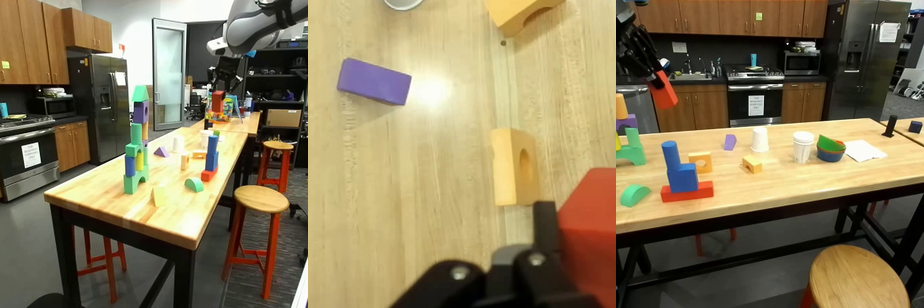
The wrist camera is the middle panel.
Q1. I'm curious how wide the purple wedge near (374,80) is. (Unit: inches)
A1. About 1.6 inches.

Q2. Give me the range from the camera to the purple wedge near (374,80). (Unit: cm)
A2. Estimated at 58.0 centimeters.

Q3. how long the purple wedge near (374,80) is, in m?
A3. Looks like 0.081 meters.

